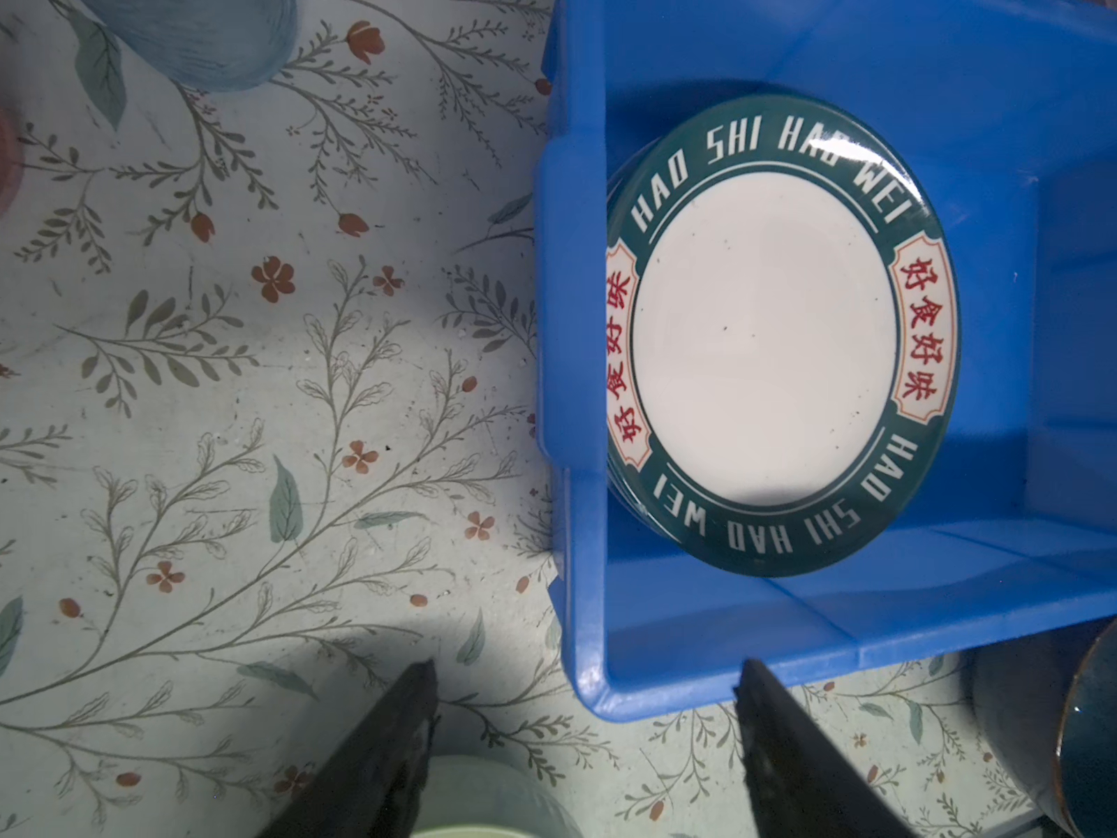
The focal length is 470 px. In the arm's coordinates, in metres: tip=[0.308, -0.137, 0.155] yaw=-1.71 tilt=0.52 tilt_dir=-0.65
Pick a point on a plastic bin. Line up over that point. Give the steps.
Plastic bin: at (1106, 326)
Where the gripper would land: (497, 525)
Offset right in the picture ~ 0.361 m
Offset up in the picture ~ 0.100 m
Picture right, in the arm's axes = (cos(yaw), sin(yaw)) = (cos(-1.71), sin(-1.71)) = (-0.139, -0.990)
Picture up, in the arm's axes = (-sin(yaw), cos(yaw)) = (0.990, -0.139)
Move = offset right * picture right + offset up * picture up = 0.361 * (-0.139, -0.990) + 0.100 * (0.990, -0.139) = (0.049, -0.371) m
New position = tip + move = (0.308, -0.137) + (0.049, -0.371) = (0.357, -0.508) m
Distance to move = sqrt(0.049**2 + (-0.371)**2) = 0.374 m
Already lined up (within 0.02 m)? 0.374 >= 0.02, so no
